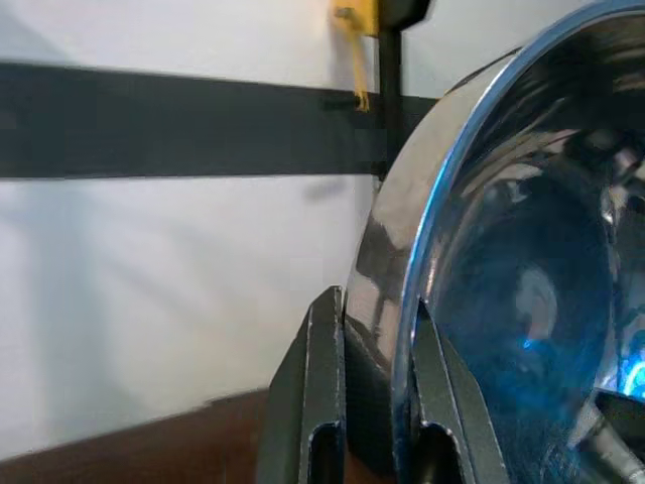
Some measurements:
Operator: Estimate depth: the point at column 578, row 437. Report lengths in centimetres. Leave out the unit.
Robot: 15.2
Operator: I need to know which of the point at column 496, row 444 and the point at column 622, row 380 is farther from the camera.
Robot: point at column 622, row 380
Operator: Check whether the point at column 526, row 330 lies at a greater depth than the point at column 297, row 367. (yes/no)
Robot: yes
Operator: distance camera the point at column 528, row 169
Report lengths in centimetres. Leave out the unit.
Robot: 14.1
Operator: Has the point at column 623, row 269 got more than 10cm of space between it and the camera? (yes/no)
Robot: yes
